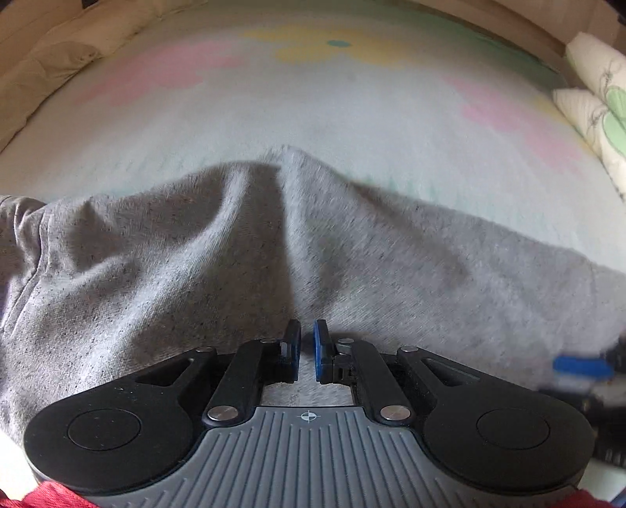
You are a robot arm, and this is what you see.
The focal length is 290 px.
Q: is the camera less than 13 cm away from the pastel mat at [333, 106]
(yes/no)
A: no
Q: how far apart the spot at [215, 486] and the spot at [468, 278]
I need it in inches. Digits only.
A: 8.1
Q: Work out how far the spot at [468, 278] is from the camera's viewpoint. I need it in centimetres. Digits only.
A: 19.3
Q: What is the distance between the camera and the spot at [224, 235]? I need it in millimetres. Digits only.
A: 162
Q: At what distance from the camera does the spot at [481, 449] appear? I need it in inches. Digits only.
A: 1.8
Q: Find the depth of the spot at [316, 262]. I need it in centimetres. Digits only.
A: 17.7
